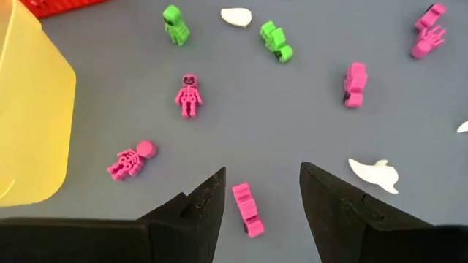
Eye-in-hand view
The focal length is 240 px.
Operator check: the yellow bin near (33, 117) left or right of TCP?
left
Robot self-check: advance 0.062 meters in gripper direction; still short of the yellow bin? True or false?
false
